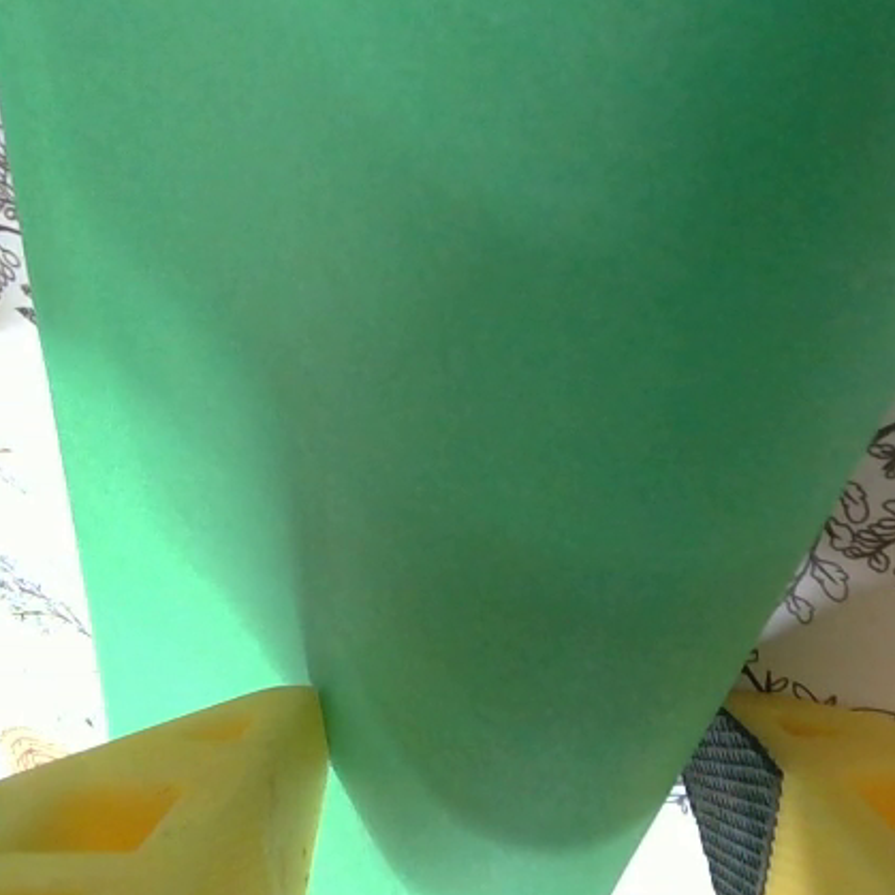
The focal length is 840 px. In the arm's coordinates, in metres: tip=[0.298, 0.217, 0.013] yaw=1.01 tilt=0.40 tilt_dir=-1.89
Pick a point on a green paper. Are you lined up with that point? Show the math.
Green paper: pixel (498, 246)
Spot straight below the gripper: (518, 718)
Error right in the image ≈ -0.001 m
Error up in the image ≈ 0.055 m
Image right, in the arm's axes = (cos(yaw), sin(yaw)) = (cos(1.01), sin(1.01)) = (0.532, 0.847)
Image up, in the arm's axes = (-sin(yaw), cos(yaw)) = (-0.847, 0.532)
Move = error right × image right + error up × image up = -0.001 × (0.532, 0.847) + 0.055 × (-0.847, 0.532) = (-0.047, 0.028) m
Target = tip + move = (0.298, 0.217) + (-0.047, 0.028) = (0.251, 0.245) m
Length of the move = √((-0.047)² + 0.028²) = 0.055 m
Lined up (within 0.02 m)? 0.055 ≥ 0.02, so no
